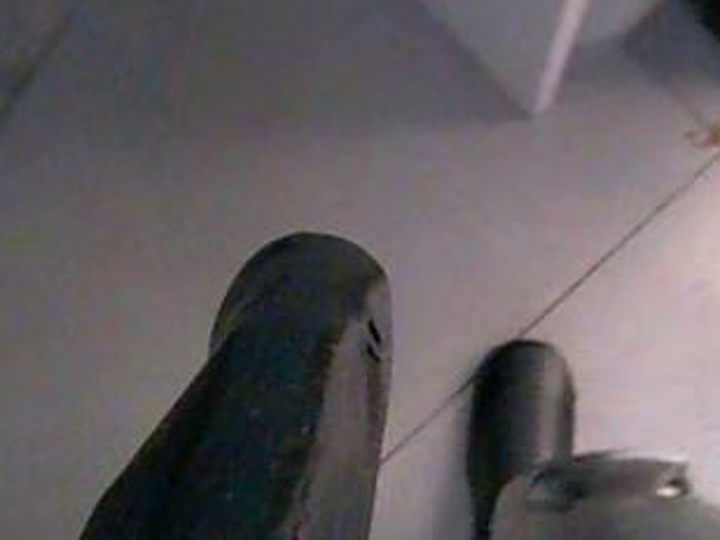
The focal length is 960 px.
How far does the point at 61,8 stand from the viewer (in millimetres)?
681

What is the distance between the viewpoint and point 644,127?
613mm

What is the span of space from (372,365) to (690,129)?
568 mm

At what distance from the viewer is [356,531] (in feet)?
0.275

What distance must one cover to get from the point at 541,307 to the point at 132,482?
568mm

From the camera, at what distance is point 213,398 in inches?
2.87

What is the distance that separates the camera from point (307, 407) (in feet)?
0.234

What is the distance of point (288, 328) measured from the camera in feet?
0.263

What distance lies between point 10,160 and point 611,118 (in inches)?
16.05

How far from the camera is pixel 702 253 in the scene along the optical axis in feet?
1.990

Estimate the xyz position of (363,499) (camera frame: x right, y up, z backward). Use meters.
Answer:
(0.000, -0.021, -0.089)

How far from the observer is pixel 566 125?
24.40 inches

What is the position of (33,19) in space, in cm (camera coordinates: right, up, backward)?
(-22.1, 17.3, -68.3)

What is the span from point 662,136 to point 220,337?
57.6 cm

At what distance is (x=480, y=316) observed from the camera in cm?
62.5

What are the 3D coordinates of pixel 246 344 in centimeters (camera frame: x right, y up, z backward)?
(-0.9, -0.6, -7.9)
